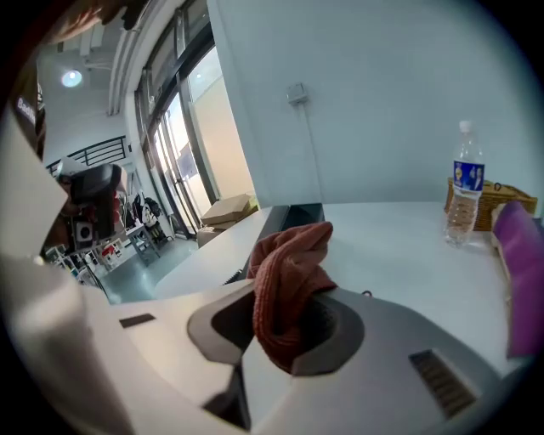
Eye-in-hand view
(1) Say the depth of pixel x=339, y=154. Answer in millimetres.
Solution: Looks like 483 mm.
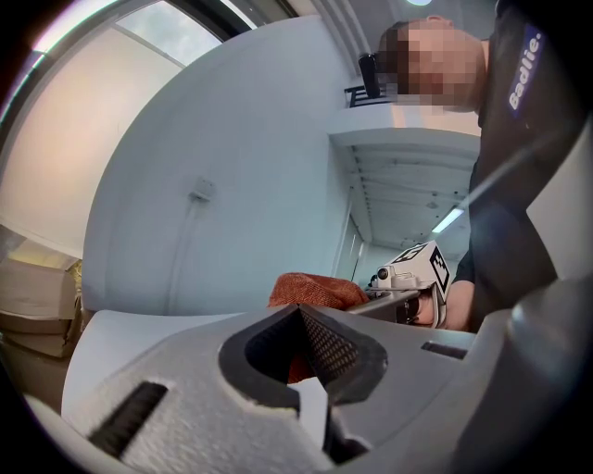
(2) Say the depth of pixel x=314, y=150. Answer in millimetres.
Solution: Looks like 1126 mm.
